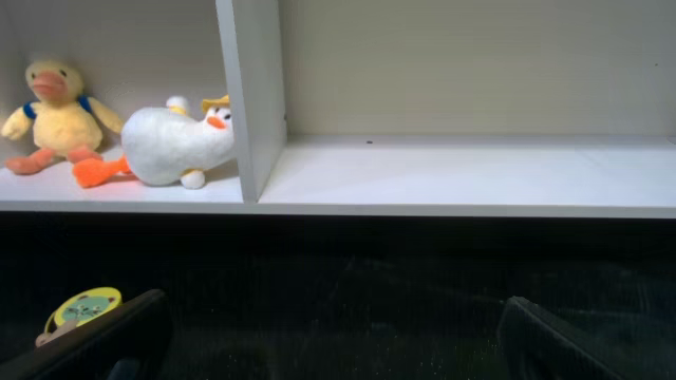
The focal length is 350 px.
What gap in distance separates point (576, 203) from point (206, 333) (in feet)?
1.13

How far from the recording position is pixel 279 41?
41.4 cm

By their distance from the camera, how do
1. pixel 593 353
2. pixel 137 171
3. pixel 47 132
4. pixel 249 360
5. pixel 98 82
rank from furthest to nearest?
pixel 98 82 → pixel 47 132 → pixel 137 171 → pixel 249 360 → pixel 593 353

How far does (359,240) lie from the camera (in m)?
0.40

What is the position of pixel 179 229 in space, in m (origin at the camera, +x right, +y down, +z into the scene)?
(-0.196, 0.045, 0.429)

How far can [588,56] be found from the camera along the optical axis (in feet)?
1.37

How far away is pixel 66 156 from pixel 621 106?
2.252 feet

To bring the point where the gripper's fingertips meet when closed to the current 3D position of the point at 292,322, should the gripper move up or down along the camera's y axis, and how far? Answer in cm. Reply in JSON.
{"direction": "down", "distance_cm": 8.1}

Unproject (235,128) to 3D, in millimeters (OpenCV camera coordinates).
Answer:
(-84, -54, 288)

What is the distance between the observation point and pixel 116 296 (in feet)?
1.02

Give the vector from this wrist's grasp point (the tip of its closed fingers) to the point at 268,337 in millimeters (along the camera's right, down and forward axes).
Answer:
(-56, 89, 187)

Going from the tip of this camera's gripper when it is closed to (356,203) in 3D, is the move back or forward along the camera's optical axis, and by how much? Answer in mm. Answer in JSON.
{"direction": "forward", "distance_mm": 212}

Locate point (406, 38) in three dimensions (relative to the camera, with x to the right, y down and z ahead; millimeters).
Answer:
(84, -187, 417)

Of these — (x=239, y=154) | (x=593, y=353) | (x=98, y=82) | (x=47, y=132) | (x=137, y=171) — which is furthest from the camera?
(x=98, y=82)

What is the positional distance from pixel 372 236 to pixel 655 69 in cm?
40.4

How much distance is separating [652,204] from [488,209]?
0.480 ft

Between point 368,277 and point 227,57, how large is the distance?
0.773 ft

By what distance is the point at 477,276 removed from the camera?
1.120 feet

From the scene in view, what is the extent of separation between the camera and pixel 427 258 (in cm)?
36.9

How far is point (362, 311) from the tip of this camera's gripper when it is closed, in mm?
223

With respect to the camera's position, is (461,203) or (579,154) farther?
(579,154)

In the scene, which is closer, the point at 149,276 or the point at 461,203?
the point at 461,203

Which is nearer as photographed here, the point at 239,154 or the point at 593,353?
the point at 593,353

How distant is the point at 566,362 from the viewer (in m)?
0.07

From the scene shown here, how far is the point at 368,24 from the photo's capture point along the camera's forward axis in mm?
411

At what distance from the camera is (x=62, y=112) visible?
1.276ft

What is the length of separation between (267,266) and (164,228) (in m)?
0.16
